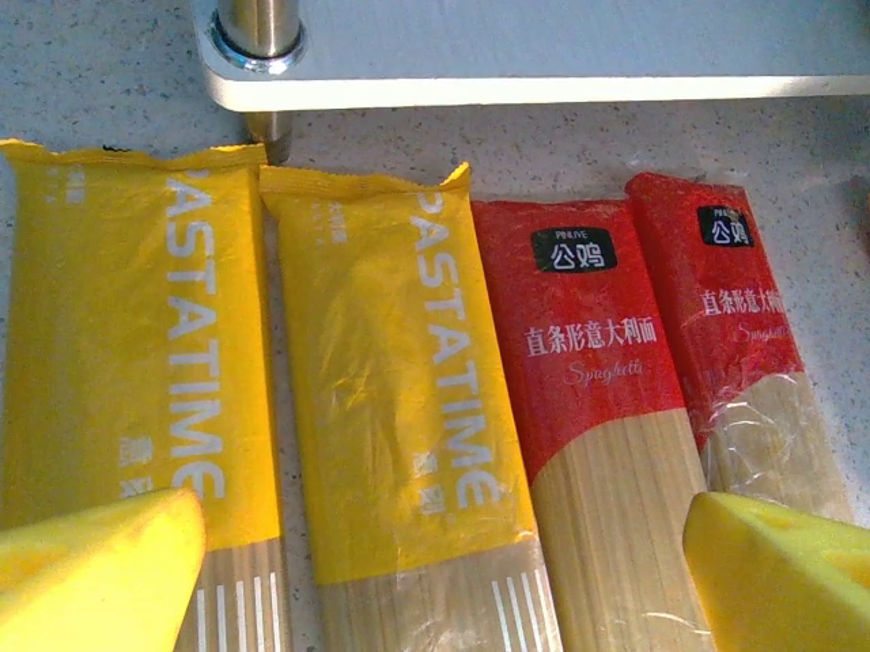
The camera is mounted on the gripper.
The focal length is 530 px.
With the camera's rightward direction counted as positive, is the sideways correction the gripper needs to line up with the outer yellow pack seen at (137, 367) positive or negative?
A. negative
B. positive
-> A
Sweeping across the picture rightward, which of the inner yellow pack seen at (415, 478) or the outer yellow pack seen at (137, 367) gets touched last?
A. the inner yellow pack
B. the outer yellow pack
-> A
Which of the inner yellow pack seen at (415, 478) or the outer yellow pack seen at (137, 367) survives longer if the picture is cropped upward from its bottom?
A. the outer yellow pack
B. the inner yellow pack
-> A
